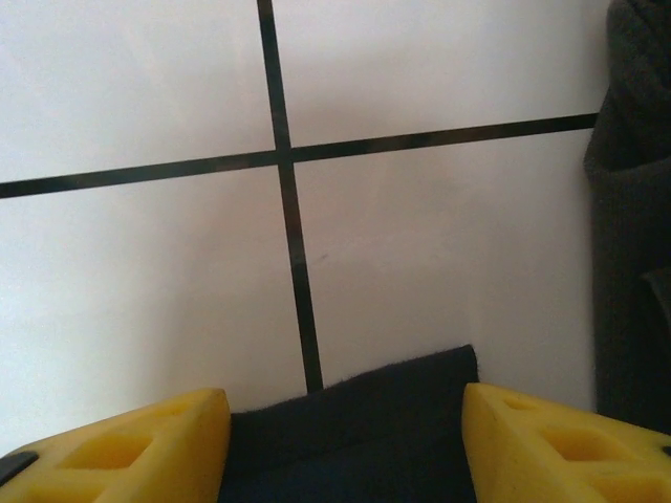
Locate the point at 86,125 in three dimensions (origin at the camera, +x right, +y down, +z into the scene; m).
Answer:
(-0.062, -0.033, 0.102)

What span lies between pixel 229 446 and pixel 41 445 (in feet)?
0.126

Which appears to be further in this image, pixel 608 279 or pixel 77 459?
pixel 608 279

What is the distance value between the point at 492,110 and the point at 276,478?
4.15 inches

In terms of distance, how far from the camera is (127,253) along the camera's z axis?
0.099 m

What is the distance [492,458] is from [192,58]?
114 millimetres

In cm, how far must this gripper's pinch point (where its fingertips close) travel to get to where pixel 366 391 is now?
0.8

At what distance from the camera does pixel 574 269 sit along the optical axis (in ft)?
0.343

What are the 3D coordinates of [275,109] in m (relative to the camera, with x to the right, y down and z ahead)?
(-0.015, -0.037, 0.105)

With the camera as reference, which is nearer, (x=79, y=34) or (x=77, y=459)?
(x=77, y=459)

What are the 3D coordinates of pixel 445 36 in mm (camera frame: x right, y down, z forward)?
(29, -59, 110)

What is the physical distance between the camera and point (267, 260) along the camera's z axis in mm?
101

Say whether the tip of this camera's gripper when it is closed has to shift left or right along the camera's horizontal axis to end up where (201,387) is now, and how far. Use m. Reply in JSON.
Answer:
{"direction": "left", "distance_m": 0.033}

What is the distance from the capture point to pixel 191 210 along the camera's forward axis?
101 mm

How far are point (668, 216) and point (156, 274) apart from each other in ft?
0.380

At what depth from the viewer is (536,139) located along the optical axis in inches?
4.24

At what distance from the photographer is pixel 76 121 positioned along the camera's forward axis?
102 millimetres

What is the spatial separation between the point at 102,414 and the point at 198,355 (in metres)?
0.026

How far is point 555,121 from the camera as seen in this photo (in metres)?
0.109

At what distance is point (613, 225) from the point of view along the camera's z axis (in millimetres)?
97

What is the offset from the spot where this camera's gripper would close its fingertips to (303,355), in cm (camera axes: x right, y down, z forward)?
(-1.0, -1.1, 0.6)

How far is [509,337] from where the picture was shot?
4.01 inches

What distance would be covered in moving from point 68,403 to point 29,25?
0.094 metres

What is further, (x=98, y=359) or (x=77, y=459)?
(x=98, y=359)
